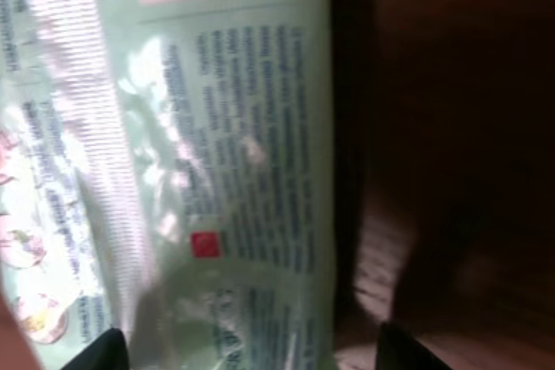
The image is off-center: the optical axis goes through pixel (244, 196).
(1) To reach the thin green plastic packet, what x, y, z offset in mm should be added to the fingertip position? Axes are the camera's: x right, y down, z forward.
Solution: (-16, -58, -21)
